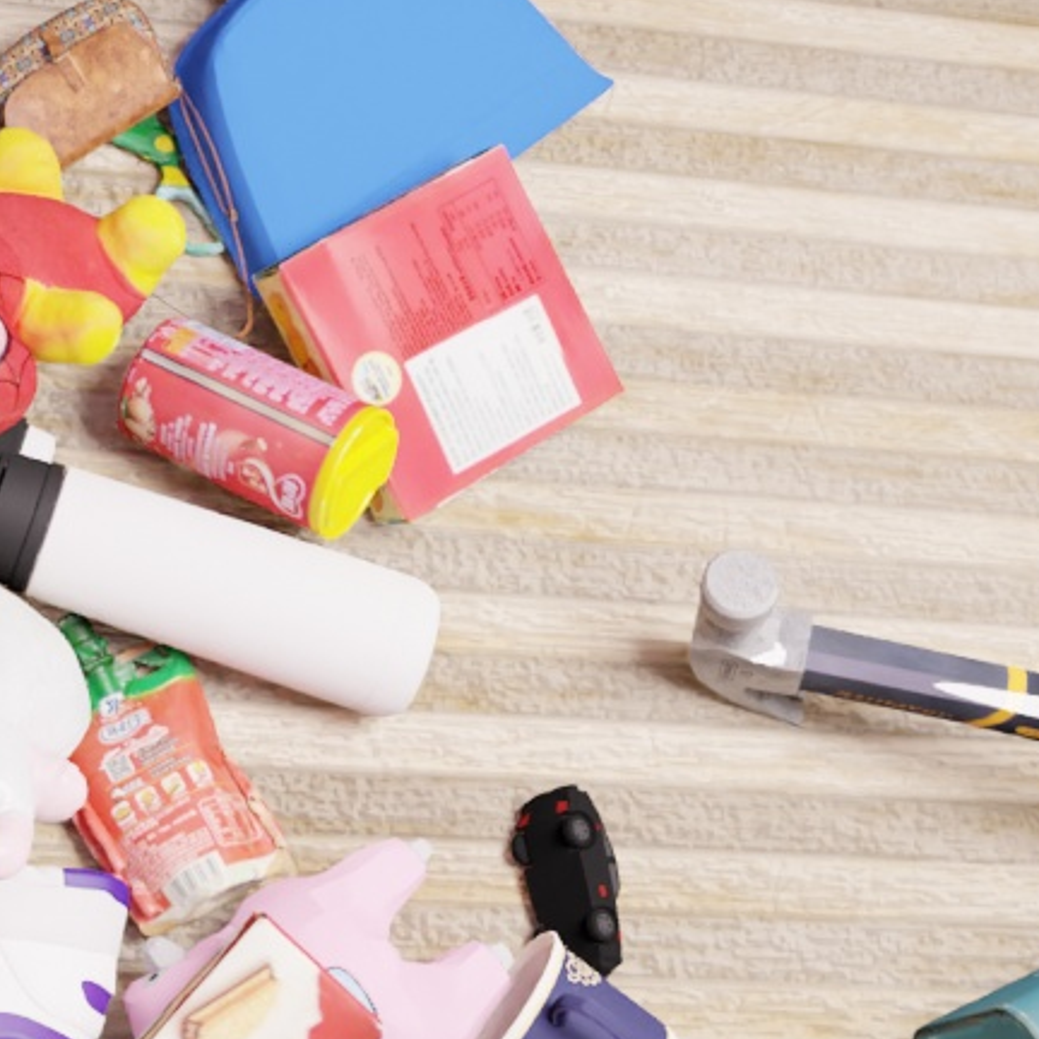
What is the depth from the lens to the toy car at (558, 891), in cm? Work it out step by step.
Edges: (545, 791), (606, 974)
Physical size across the view ≈ 9.1 cm
Size in pixels = √((606 − 545)² + (974 − 791)²) = 193 px
Focal length ≈ 2210 px
Depth = focal length × physical size ÷ size in pixels = 2210 × 9.1 ÷ 193 = 104.2 cm
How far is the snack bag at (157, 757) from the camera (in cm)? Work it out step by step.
Edges: (63, 614), (222, 914)
Physical size across the view ≈ 15.7 cm
Size in pixels = √((222 − 63)² + (914 − 614)²) = 340 px
Depth = focal length × physical size ÷ size in pixels = 2210 × 15.7 ÷ 340 = 102.0 cm
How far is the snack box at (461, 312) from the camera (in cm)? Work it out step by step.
Edges: (374, 210), (507, 461)
Physical size across the view ≈ 14.2 cm
Size in pixels = √((507 − 374)² + (461 − 210)²) = 284 px
Depth = focal length × physical size ÷ size in pixels = 2210 × 14.2 ÷ 284 = 110.5 cm
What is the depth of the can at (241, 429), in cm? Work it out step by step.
Edges: (132, 361), (380, 489)
Physical size across the view ≈ 13.4 cm
Size in pixels = √((380 − 132)² + (489 − 361)²) = 279 px
Depth = focal length × physical size ÷ size in pixels = 2210 × 13.4 ÷ 279 = 106.1 cm
